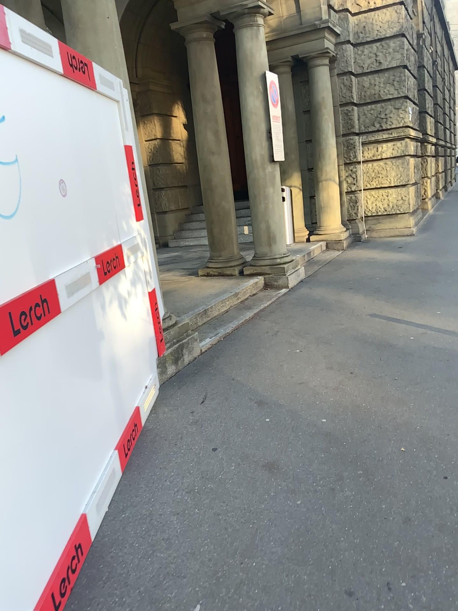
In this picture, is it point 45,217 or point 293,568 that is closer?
point 293,568

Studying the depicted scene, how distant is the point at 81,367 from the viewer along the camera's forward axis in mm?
2309

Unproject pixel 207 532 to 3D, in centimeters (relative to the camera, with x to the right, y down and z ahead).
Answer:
(-9, 99, 215)

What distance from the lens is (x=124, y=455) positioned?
2760 mm

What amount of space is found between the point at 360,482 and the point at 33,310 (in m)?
1.64

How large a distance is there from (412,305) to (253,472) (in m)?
3.00

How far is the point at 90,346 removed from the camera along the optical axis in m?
2.45

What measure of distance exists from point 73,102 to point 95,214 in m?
0.55

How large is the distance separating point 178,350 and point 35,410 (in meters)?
2.31

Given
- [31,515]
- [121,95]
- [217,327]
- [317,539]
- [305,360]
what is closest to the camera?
[31,515]

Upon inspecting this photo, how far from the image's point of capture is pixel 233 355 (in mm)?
4168

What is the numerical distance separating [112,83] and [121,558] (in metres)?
2.69

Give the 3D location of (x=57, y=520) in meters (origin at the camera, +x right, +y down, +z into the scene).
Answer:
(-0.64, 0.83, 1.91)

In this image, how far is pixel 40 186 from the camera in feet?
6.63

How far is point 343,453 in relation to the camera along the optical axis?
2.62m

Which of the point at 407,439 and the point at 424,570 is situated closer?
the point at 424,570

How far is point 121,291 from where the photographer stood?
3.03 m

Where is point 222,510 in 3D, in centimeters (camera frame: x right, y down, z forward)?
(-3, 95, 227)

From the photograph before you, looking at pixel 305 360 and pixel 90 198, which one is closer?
pixel 90 198

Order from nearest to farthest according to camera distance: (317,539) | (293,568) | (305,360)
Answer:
(293,568) < (317,539) < (305,360)

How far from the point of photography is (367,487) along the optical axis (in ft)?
7.65

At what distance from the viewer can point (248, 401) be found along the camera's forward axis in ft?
10.9

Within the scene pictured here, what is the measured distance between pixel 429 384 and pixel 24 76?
2850mm
